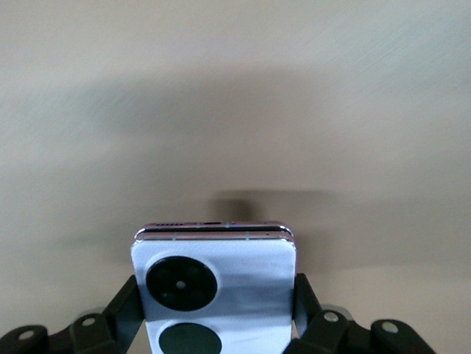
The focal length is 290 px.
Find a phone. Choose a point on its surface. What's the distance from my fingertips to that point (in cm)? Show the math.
Where the fingertips would meet: at (218, 282), depth ≈ 16.4 cm
Phone: at (215, 291), depth ≈ 13.1 cm
Ahead = object depth − fingertip depth = 13.1 − 16.4 = -3.3 cm
Right of the fingertips ≈ 0.1 cm
Down from the fingertips ≈ -0.8 cm
Total distance = √(ahead² + right² + down²) = √((-3.3)² + 0.1² + (-0.8)²) = 3.4 cm
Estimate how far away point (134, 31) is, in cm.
15.0
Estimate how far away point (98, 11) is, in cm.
15.0
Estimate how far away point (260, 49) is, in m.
0.145
